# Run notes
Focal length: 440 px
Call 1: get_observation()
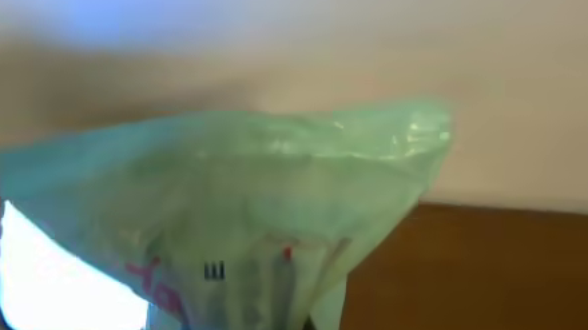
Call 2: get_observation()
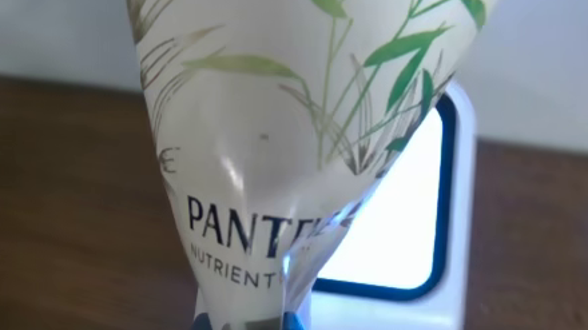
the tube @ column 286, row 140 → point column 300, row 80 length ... 0.4 inches
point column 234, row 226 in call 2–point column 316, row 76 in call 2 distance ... 1.1 inches
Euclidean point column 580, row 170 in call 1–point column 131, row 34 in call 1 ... 9.8 inches
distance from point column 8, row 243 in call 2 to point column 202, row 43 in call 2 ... 10.5 inches
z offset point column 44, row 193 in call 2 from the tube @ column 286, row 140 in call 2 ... 8.2 inches
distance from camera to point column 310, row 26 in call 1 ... 7.4 inches
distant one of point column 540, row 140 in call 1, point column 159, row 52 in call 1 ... point column 540, row 140 in call 1
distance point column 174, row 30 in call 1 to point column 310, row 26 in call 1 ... 2.4 inches
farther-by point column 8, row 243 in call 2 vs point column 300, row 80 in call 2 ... 7.5 inches
